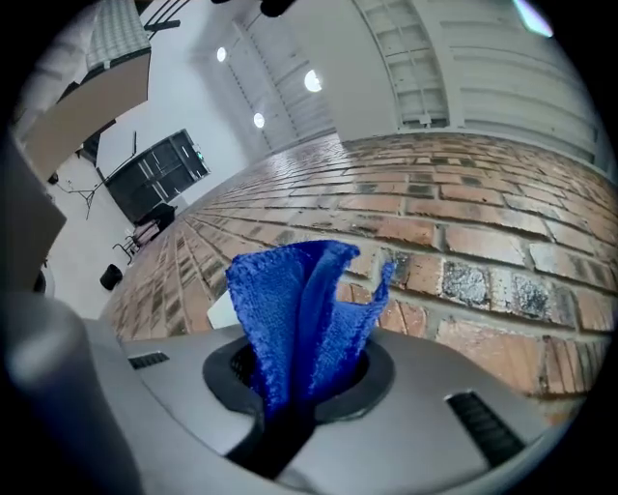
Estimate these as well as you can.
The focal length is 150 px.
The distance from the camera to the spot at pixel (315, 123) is 313.0 cm.
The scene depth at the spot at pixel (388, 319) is 10.6 cm.
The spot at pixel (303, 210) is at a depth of 31.0 cm.
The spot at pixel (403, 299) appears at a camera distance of 11.3 cm.
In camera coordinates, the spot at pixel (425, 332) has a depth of 8.6 cm.
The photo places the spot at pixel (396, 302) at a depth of 11.3 cm.
